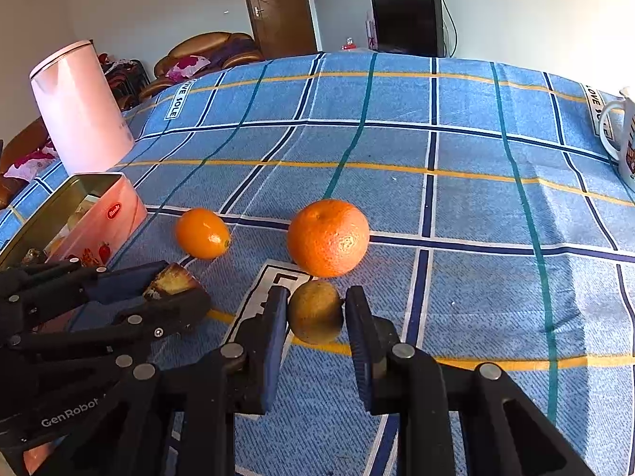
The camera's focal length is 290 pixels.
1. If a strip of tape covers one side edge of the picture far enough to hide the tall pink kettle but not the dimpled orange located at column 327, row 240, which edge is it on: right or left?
left
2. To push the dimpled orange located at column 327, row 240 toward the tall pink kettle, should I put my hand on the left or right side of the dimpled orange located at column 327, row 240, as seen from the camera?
right
